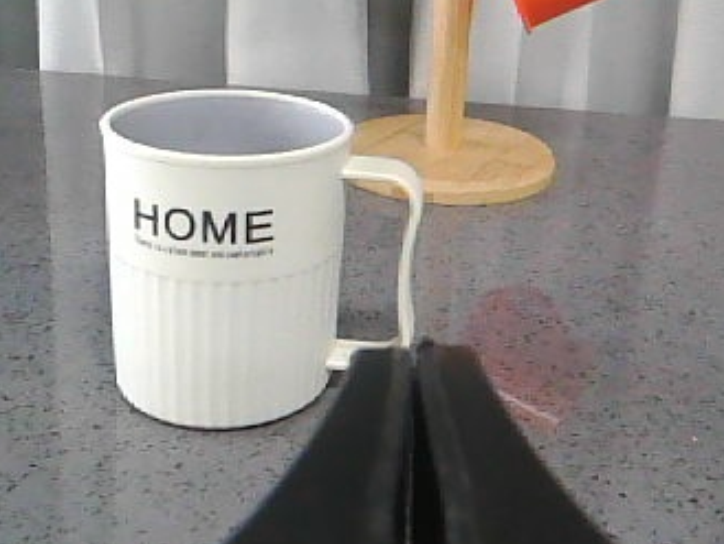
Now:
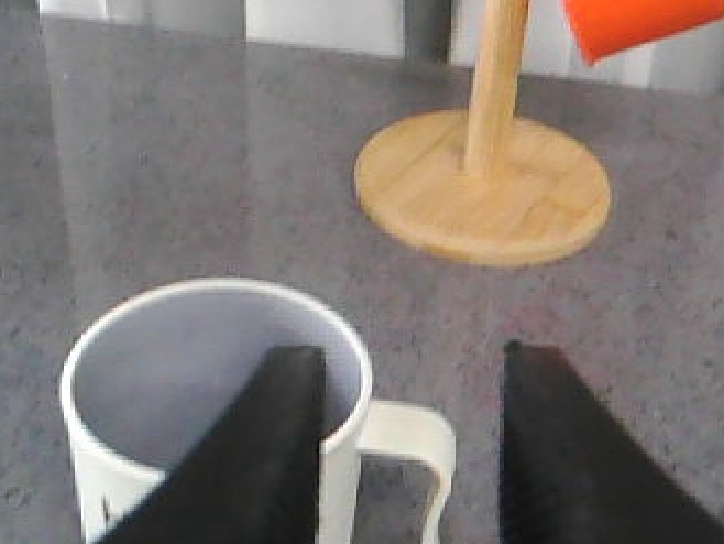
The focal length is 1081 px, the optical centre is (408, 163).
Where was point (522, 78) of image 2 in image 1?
[475, 105]
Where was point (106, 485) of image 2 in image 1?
[142, 185]
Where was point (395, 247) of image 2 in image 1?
[366, 194]
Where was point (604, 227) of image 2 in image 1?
[550, 182]
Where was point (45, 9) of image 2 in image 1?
[47, 69]
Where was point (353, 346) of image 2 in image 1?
[336, 118]
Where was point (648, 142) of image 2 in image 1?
[587, 139]
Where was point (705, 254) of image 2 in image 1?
[641, 198]
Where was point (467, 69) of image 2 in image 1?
[426, 101]
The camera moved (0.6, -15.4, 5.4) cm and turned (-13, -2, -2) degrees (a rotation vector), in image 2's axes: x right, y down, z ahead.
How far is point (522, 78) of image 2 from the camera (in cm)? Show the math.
Same point in image 1: (475, 105)
Lens distortion: small
Without the rotation = (475, 105) rotated by (13, 2, 2) degrees = (523, -146)
Parallax in y = -146 - 78 = -224 px
Pixels from centre = -146 - 163 = -309 px
Depth = (focal length · move down - pixels from centre · move ahead) / parallax = (1081 · (-15.4) - (-309) · 5.4) / (-224) = (-16647.4 - (-1668.6)) / (-224) = -14978.8 / (-224) = 66.9 cm
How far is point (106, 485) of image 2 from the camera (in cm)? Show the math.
Same point in image 1: (142, 185)
Lens distortion: small
Without the rotation = (142, 185) rotated by (13, 2, 2) degrees = (180, -72)
Parallax in y = -72 - 485 = -557 px
Pixels from centre = -72 - 163 = -235 px
Depth = (focal length · move down - pixels from centre · move ahead) / parallax = (1081 · (-15.4) - (-235) · 5.4) / (-557) = (-16647.4 - (-1269)) / (-557) = -15378.4 / (-557) = 27.6 cm
